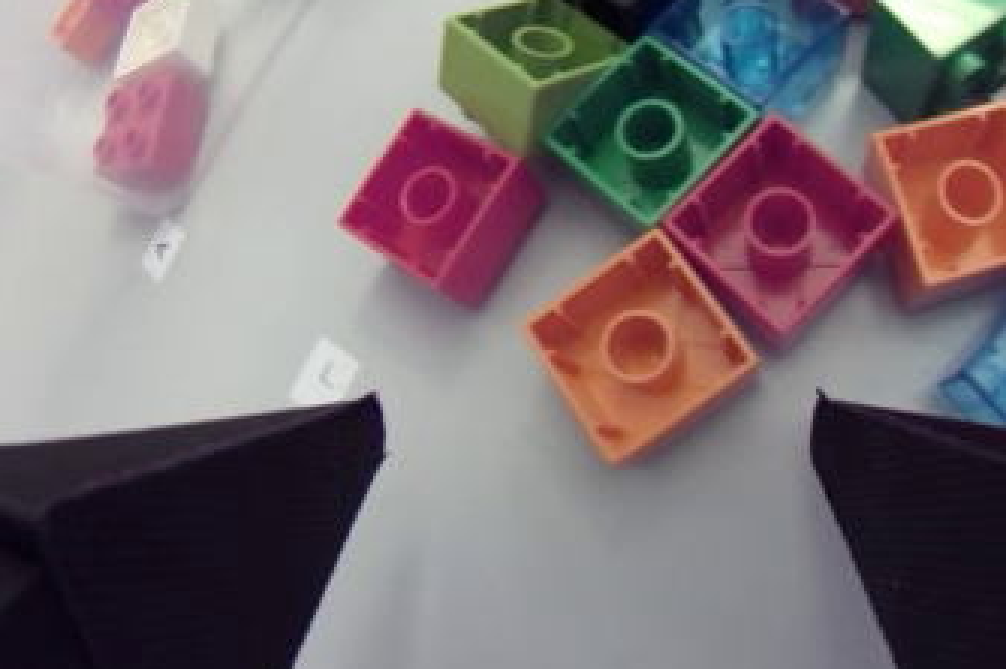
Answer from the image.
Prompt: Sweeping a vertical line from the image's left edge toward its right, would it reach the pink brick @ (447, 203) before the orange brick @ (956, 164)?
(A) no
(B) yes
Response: (B)

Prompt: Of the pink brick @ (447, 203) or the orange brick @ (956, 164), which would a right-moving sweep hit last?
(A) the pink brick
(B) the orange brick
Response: (B)

